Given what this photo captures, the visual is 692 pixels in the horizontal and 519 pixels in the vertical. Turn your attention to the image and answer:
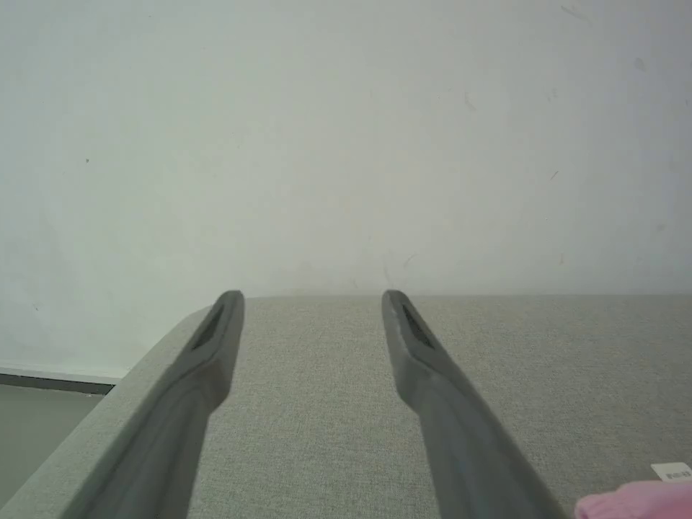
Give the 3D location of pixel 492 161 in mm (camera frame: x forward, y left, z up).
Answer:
(504, -207, 139)

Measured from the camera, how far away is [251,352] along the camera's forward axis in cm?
38.2

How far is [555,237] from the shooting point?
54.2 centimetres

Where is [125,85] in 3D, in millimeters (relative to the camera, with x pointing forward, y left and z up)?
(530, 354, 281)

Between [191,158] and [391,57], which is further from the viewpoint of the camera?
[191,158]

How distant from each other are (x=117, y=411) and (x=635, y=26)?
2.349ft

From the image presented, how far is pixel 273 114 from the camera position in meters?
0.520

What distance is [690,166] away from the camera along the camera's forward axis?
469mm

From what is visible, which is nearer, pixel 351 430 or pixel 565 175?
pixel 351 430

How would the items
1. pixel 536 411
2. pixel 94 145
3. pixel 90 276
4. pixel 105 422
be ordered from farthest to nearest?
pixel 90 276 > pixel 94 145 > pixel 105 422 > pixel 536 411

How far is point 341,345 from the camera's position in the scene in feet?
1.222

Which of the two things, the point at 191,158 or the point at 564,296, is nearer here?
the point at 564,296

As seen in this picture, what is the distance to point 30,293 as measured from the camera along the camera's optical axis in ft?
2.536

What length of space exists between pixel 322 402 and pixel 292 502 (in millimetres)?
82

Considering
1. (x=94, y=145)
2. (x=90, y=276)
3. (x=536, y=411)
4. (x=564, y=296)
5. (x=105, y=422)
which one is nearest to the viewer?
(x=536, y=411)

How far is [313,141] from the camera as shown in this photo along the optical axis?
52.9 centimetres

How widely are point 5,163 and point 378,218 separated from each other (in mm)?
733

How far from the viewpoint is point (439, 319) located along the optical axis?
1.310 ft

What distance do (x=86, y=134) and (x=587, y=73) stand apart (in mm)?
770

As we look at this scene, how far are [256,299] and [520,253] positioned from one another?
1.357ft

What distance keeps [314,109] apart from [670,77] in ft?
1.491

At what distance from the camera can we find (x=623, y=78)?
434 mm

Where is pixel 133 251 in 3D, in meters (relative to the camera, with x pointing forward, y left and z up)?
(0.672, 0.423, 0.016)
